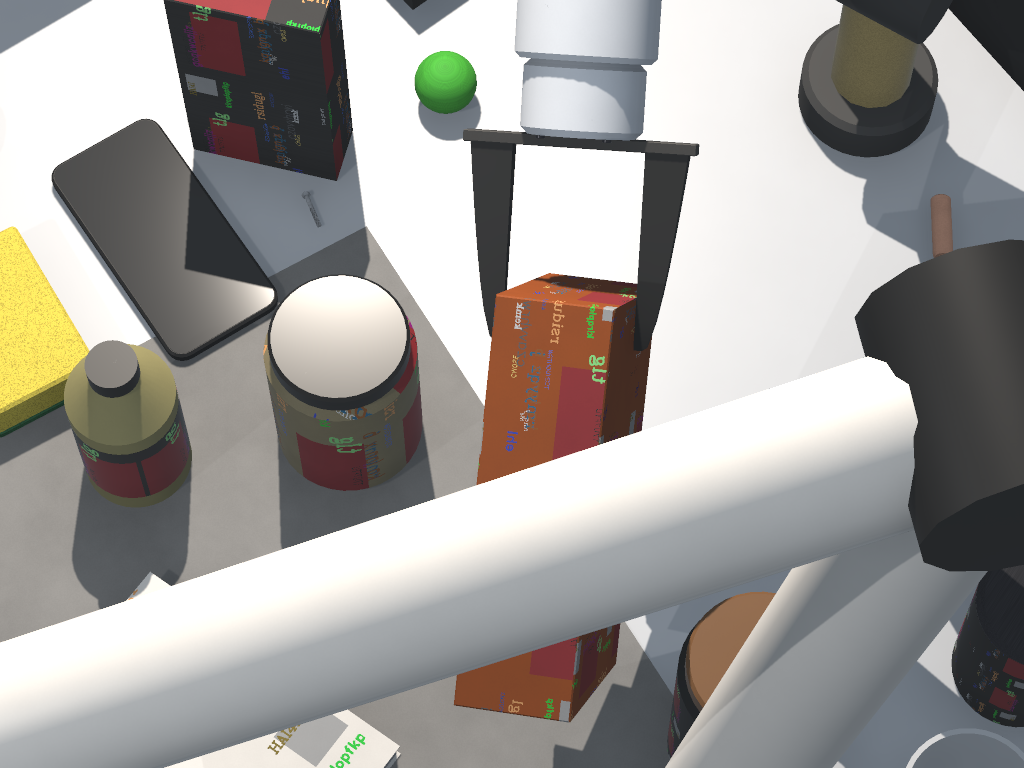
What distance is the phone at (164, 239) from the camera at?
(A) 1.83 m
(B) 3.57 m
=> (A)
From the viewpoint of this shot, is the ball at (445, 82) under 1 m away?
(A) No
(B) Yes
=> (A)
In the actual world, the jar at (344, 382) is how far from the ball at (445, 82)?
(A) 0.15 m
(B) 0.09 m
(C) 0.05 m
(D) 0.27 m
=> (D)
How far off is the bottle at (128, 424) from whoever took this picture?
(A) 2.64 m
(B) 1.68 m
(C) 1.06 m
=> (B)
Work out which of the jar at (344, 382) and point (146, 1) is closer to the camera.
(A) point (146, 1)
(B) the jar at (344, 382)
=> (B)
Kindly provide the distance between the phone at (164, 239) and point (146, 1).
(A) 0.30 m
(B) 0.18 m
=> (B)
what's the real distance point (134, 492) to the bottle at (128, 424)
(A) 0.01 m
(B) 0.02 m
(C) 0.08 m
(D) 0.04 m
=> (C)
